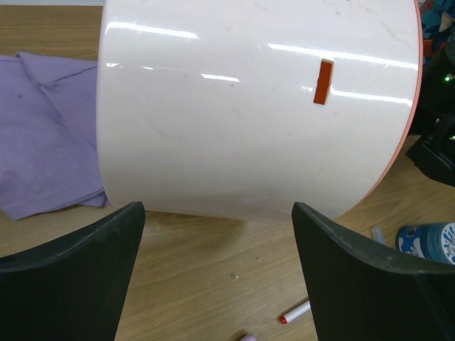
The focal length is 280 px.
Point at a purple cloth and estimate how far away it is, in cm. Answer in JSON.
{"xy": [50, 172], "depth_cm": 28.5}
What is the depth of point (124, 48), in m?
0.129
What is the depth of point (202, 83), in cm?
13.7
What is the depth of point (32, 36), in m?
0.346
